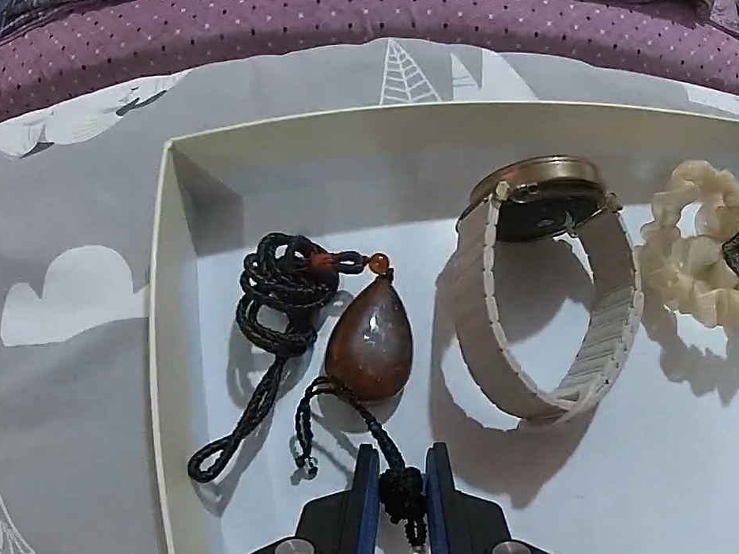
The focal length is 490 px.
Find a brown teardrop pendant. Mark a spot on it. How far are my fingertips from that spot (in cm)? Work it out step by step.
Where the fingertips would meet: pixel (399, 467), depth ~ 13.1 cm
Brown teardrop pendant: pixel (371, 341), depth ~ 13.2 cm
Forward = object depth - fingertip depth = 13.2 - 13.1 = 0.1 cm
Right of the fingertips ~ -0.8 cm
Down from the fingertips ~ -3.5 cm
Distance = sqrt(forward**2 + right**2 + down**2) = sqrt(0.1**2 + (-0.8)**2 + (-3.5)**2) = 3.6 cm
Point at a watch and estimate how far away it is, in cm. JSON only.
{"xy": [539, 198], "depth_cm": 12.9}
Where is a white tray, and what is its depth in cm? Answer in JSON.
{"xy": [732, 472], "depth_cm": 13.9}
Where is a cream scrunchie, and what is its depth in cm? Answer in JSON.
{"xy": [688, 273], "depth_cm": 14.9}
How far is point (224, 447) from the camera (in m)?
0.115
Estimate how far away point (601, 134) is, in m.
0.156
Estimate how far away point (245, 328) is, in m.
0.125
